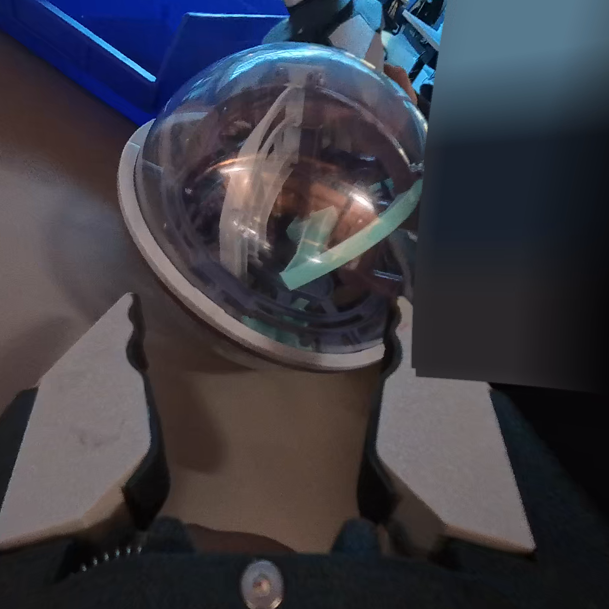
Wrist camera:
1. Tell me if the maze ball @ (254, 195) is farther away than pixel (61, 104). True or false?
False
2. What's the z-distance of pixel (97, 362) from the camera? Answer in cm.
8.8 cm, roughly.
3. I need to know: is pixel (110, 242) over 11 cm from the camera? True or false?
True
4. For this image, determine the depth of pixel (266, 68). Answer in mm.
About 144 mm from the camera.
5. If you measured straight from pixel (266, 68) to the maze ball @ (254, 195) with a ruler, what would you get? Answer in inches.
About 2.2 in.
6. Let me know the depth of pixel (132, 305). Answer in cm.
The camera is 11.4 cm from pixel (132, 305).
